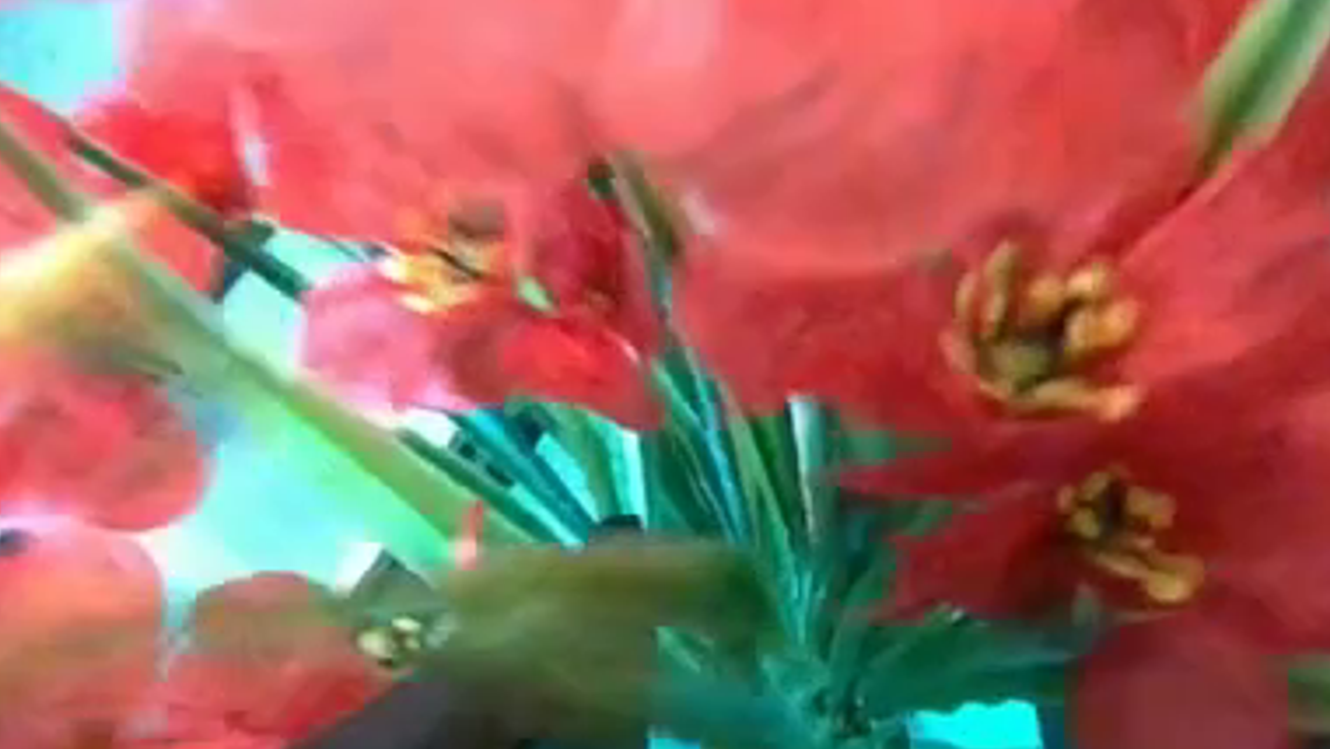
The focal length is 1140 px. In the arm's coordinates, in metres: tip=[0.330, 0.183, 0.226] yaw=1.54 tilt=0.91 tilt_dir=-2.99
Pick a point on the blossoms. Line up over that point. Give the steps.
Blossoms: at (1079, 327)
Spot straight below the gripper: (842, 568)
Gap right in the picture ≈ 0.022 m
Gap up in the picture ≈ 0.002 m
Picture right, in the arm's axes = (cos(yaw), sin(yaw)) = (cos(1.54), sin(1.54)) = (0.031, 1.000)
Picture up, in the arm's axes = (-sin(yaw), cos(yaw)) = (-1.000, 0.031)
Move = gap right * picture right + gap up * picture up = 0.022 * (0.031, 1.000) + 0.002 * (-1.000, 0.031) = (-0.001, 0.022) m
New position = tip + move = (0.330, 0.183) + (-0.001, 0.022) = (0.329, 0.205) m
Length of the move = sqrt((-0.001)^2 + 0.022^2) = 0.022 m
Already lined up (within 0.02 m)? 0.022 >= 0.02, so no
